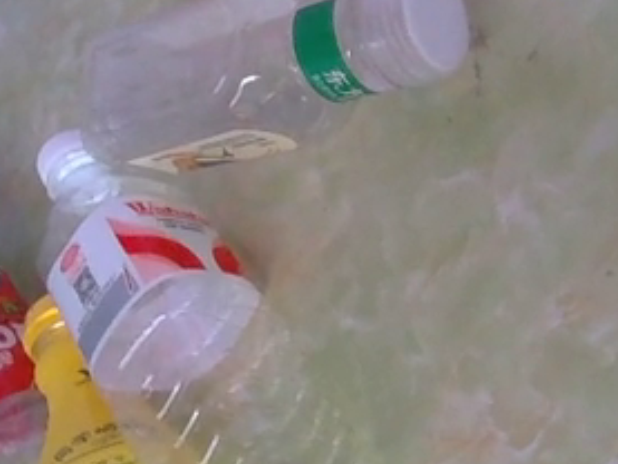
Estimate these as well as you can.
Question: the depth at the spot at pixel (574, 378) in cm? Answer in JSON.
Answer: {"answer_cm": 26.8}

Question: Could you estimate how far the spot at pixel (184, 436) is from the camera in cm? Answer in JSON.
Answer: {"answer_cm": 36.9}

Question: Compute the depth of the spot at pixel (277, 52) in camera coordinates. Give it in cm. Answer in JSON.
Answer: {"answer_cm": 30.8}

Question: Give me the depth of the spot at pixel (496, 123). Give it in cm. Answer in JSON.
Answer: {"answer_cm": 30.1}

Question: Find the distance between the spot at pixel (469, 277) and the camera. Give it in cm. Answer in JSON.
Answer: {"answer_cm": 30.0}

